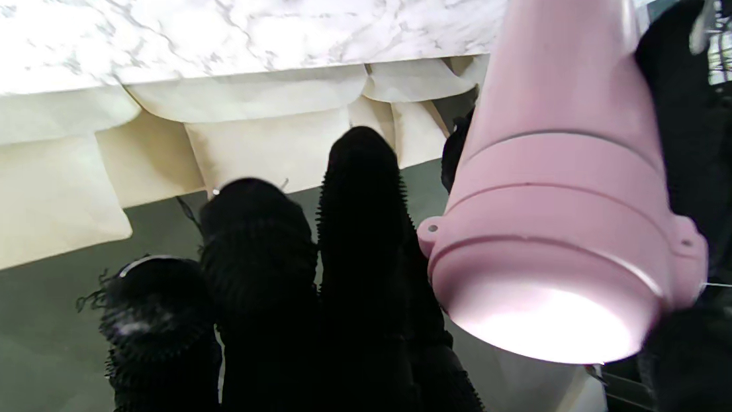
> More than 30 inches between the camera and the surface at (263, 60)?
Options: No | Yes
No
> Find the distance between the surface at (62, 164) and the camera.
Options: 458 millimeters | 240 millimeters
458 millimeters
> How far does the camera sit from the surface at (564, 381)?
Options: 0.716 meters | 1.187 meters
1.187 meters
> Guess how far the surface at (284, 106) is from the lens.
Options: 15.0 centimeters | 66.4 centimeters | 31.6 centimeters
66.4 centimeters
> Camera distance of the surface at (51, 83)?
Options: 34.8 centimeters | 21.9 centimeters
34.8 centimeters
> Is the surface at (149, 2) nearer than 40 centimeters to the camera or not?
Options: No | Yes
Yes
